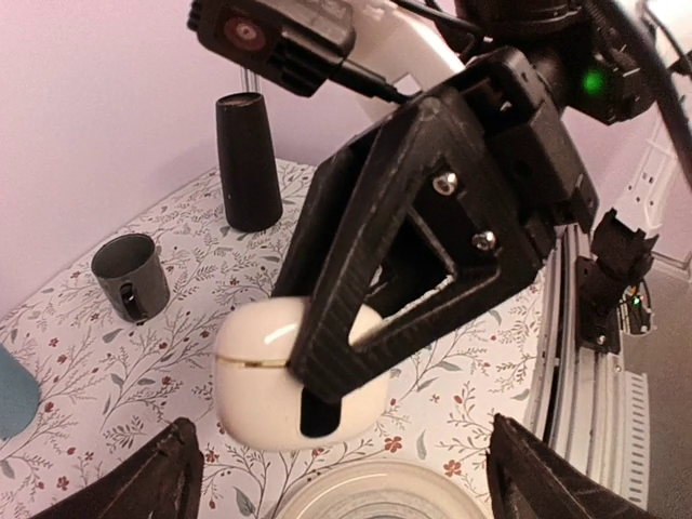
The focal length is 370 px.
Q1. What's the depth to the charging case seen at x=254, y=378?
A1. 0.087m

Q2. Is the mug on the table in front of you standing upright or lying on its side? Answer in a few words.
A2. Standing upright

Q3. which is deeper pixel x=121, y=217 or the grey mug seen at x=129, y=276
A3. Pixel x=121, y=217

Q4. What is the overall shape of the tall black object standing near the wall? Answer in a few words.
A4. Roughly cylindrical, slightly tapered

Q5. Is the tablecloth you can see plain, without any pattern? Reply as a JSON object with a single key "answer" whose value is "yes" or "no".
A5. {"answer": "no"}

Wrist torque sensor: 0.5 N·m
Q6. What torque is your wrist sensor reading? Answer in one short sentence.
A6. My wrist torque sensor reads 0.5 N·m.

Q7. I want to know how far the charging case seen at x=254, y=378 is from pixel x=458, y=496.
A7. 0.286m

